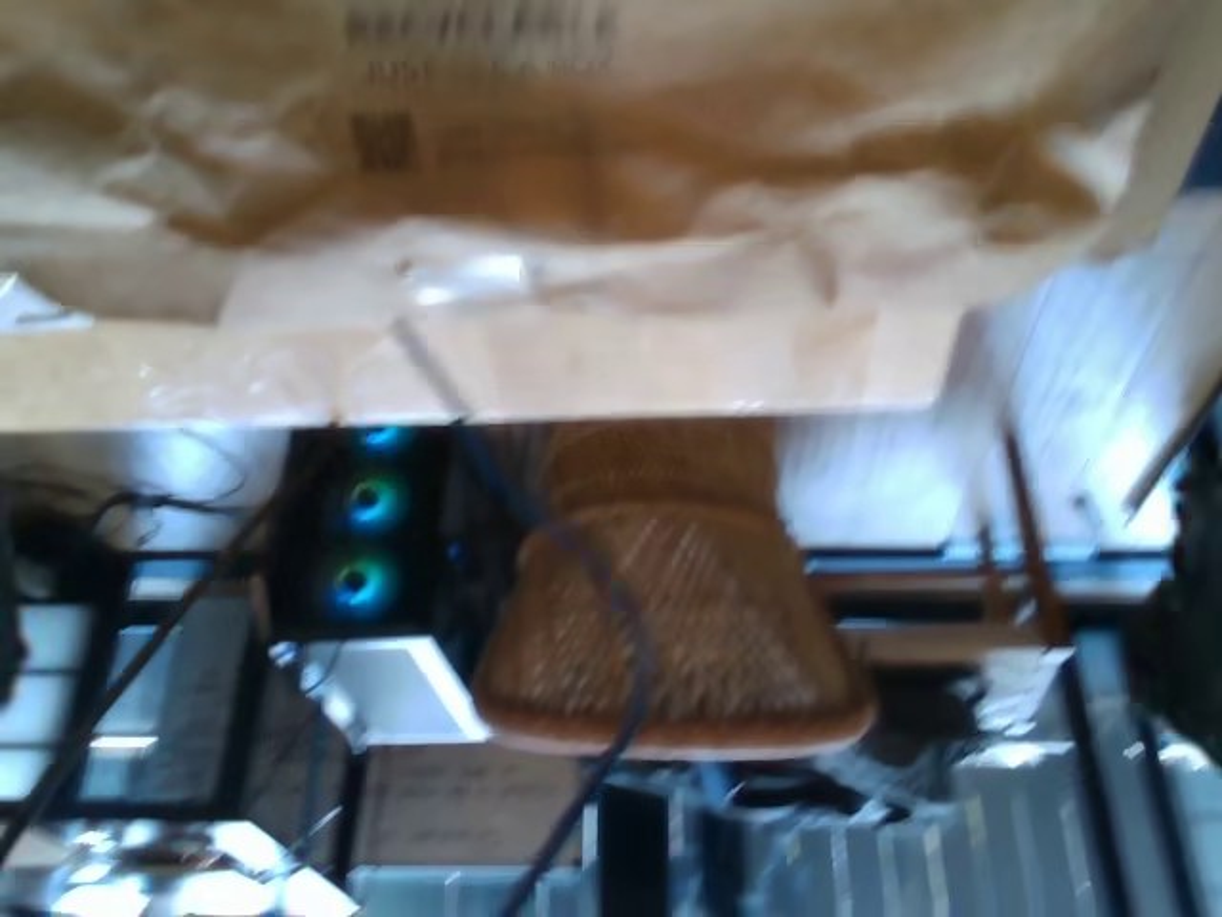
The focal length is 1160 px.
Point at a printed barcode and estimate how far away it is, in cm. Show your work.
Location: (384, 138)
Edges: (353, 144), (414, 139)
Span in the image = √((414 - 353)² + (144 - 139)²) = 61 px
Real span ≈ 2.3 cm
Distance from the camera = focal length · real span / span in the image = 1160 · 2.3 / 61 = 43.7 cm
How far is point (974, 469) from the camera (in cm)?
217.4
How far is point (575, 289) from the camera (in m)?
0.486
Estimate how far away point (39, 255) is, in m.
0.494
